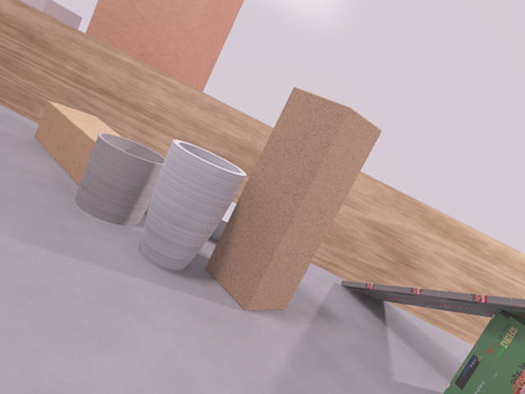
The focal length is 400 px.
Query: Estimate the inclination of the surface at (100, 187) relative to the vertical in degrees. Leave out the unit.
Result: 2
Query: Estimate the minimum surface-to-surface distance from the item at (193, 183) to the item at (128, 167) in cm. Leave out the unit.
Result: 1.8
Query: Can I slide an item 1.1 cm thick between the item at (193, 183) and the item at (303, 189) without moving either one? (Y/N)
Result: N
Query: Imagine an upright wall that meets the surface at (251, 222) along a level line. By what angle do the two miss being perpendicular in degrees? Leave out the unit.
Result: 90
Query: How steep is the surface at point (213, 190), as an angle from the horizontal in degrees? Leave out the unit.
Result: 88
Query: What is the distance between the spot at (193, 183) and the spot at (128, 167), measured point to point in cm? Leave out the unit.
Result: 6.9
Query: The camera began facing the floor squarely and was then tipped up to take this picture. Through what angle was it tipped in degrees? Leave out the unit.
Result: 81
